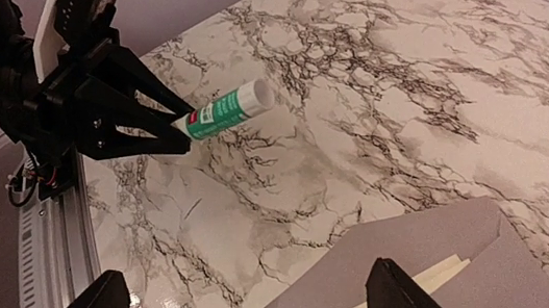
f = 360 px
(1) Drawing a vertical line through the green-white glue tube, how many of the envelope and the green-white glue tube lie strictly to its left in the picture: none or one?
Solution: none
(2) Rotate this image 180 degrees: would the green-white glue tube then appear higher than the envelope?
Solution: no
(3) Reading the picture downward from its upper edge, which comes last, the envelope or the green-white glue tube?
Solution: the envelope
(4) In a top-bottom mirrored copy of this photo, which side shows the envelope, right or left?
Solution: right
